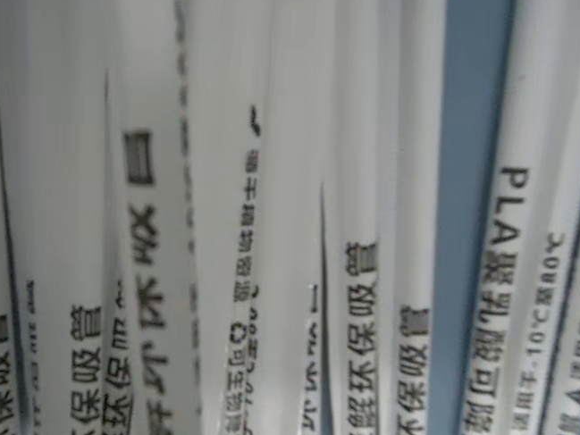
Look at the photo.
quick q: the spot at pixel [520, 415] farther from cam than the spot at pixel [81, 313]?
Yes
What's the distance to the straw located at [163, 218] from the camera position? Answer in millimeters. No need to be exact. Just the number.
74
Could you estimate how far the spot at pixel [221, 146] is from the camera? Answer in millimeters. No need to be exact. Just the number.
106
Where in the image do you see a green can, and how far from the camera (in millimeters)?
Not visible
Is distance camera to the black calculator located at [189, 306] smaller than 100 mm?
Not in this picture
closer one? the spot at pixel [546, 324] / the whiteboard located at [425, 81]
Not in frame
